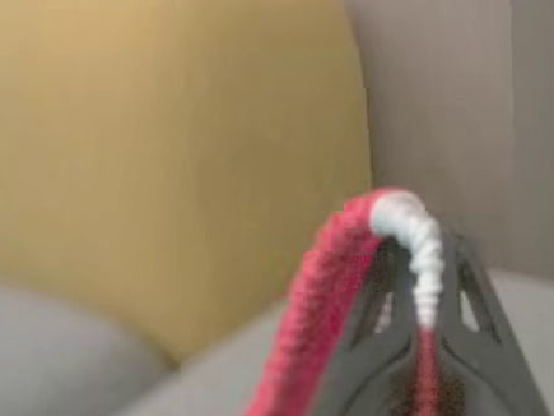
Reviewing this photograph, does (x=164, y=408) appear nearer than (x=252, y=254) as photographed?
Yes

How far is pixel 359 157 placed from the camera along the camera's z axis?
82.4 centimetres

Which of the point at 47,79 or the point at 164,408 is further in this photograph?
the point at 47,79

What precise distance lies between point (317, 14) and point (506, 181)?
1.019ft

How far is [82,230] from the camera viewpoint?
0.74 metres

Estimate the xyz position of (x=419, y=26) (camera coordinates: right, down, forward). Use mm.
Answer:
(176, -227, 757)

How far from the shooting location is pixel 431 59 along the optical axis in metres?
0.76

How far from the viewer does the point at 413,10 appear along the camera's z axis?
2.477 feet

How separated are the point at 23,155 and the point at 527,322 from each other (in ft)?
1.89

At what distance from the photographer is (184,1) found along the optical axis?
63.1 cm

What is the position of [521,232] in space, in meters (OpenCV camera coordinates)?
(0.330, 0.034, 0.802)

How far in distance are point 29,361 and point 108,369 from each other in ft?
0.22

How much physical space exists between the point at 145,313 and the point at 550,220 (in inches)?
23.78

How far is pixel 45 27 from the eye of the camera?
71.4 centimetres

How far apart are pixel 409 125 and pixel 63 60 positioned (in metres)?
0.41

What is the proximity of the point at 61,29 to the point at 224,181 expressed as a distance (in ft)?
0.76

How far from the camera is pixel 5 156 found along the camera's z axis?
2.612ft

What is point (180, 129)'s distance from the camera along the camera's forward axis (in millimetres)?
629

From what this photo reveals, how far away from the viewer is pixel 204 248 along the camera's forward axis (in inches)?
26.11

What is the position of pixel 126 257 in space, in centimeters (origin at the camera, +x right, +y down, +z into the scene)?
(-15.2, 5.2, 70.5)
